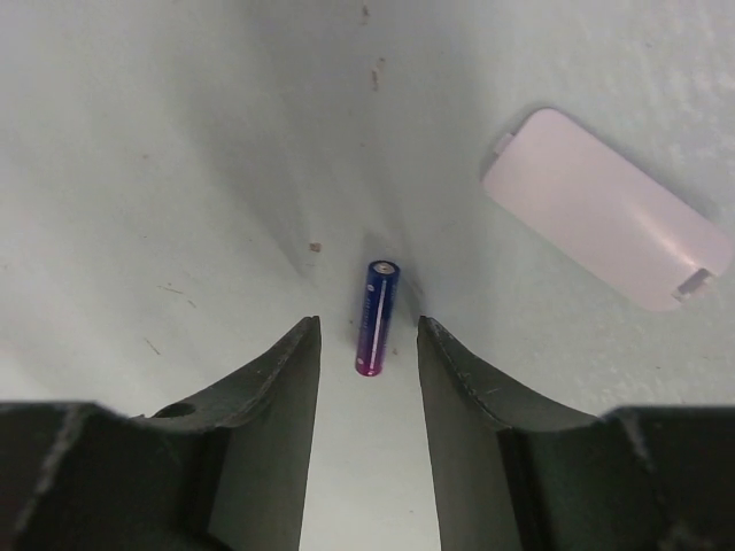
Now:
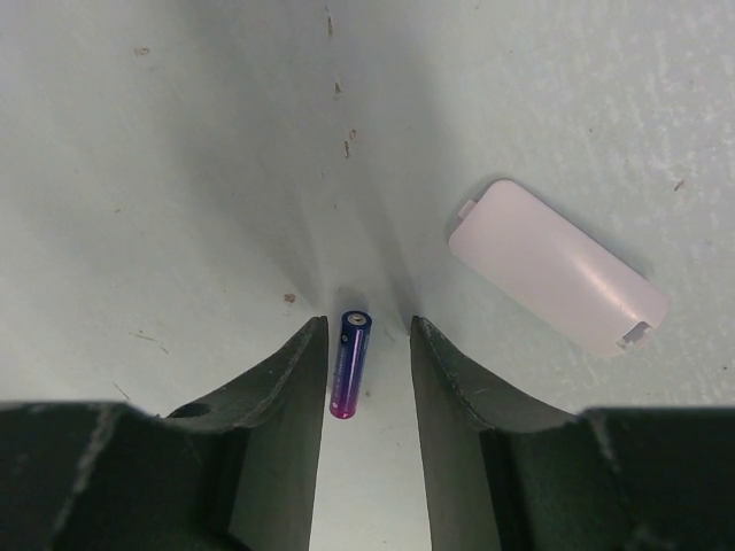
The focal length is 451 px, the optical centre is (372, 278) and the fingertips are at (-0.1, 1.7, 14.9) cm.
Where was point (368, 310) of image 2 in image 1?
[396, 259]
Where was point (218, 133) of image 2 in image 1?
[240, 69]
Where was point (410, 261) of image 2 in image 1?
[442, 203]
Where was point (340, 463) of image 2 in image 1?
[365, 424]
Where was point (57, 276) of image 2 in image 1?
[89, 227]
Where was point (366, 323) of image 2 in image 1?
[394, 272]
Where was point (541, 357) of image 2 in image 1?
[583, 313]
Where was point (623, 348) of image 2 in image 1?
[678, 300]
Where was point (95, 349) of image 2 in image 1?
[127, 303]
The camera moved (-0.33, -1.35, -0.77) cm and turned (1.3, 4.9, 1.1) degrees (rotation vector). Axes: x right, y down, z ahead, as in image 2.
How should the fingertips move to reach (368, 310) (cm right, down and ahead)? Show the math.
Same point in image 1: (396, 259)
Lens distortion: small
With the camera's turn undone = (396, 259) rotated by (-1.3, -4.9, -1.1) degrees = (357, 269)
Parallax in y = 269 - 310 = -41 px
Pixels from centre = 269 - 278 = -9 px
Depth = (focal length * move down - pixels from centre * move ahead) / parallax = (451 * (-1.35) - (-9) * (-0.77)) / (-41) = (-608.85 - 6.93) / (-41) = -615.78 / (-41) = 15.0 cm
Right of the camera = (x - centre x) * depth / focal length = (368 - 372) * 15.0 / 451 = -0.1 cm
Down from the camera = (y - centre y) * depth / focal length = (310 - 278) * 15.0 / 451 = 1.1 cm
From the fingertips = (right, down, depth) - fingertips = (-0.1, 1.1, 15.0) - (-0.1, 1.7, 14.9) = (0.0, -0.6, 0.1) cm
Is that point where the fingertips would close? maybe
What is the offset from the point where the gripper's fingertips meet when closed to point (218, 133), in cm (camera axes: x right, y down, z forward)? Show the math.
Same point in image 1: (240, 69)
Lens distortion: small
With the camera's turn undone = (240, 69) rotated by (-1.3, -4.9, -1.1) degrees = (195, 78)
Parallax in y = 78 - 133 = -55 px
Pixels from centre = 78 - 278 = -200 px
Depth = (focal length * move down - pixels from centre * move ahead) / parallax = (451 * (-1.35) - (-200) * (-0.77)) / (-55) = (-608.85 - 154) / (-55) = -762.85 / (-55) = 13.9 cm
Right of the camera = (x - centre x) * depth / focal length = (218 - 372) * 13.9 / 451 = -4.7 cm
Down from the camera = (y - centre y) * depth / focal length = (133 - 278) * 13.9 / 451 = -4.5 cm
From the fingertips = (right, down, depth) - fingertips = (-4.7, -4.5, 13.9) - (-0.1, 1.7, 14.9) = (-4.6, -6.2, -1.0) cm
Is that point where the fingertips would close? no
